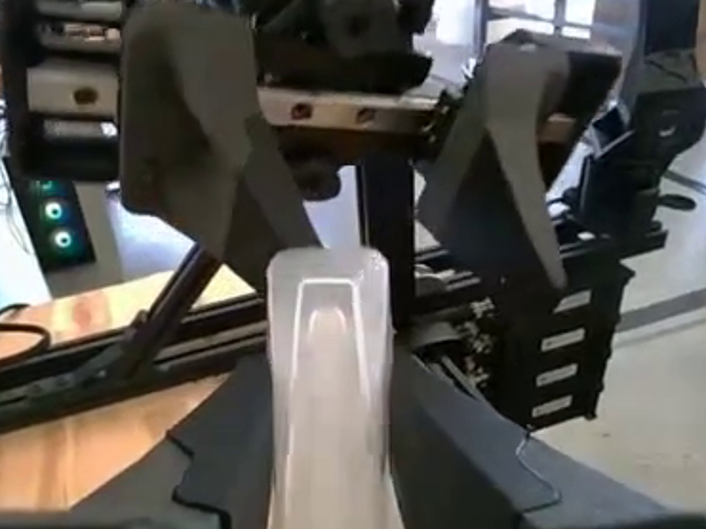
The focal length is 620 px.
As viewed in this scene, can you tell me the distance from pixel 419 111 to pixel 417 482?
0.14 meters

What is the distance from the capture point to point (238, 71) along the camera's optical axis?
155 mm

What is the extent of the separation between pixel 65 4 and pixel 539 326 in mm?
498

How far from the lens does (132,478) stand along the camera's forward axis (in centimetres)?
6.2

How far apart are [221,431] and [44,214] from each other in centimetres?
218.9

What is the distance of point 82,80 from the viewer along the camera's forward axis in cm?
16.6

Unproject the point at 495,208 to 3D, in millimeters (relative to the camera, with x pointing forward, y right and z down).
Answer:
(163, 36, -14)

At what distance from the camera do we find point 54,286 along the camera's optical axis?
78.78 inches

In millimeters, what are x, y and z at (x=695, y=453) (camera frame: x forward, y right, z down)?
(1405, 731, 410)

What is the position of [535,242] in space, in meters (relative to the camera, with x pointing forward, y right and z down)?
(0.150, 0.042, -0.005)

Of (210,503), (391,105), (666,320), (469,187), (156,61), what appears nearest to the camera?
(210,503)

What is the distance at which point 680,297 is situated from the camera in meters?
1.94

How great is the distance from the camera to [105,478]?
1.265ft

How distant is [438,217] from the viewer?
186 mm

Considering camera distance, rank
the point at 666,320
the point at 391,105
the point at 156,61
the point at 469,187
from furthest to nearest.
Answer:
the point at 666,320 > the point at 391,105 > the point at 469,187 > the point at 156,61

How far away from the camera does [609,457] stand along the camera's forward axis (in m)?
1.40

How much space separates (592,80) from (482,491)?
17.4 cm

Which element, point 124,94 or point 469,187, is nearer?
point 124,94

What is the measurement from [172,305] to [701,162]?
290.9cm

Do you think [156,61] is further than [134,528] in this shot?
Yes

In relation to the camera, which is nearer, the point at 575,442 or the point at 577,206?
the point at 577,206

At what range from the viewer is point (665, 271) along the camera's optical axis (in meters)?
2.08

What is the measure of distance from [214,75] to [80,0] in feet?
0.17
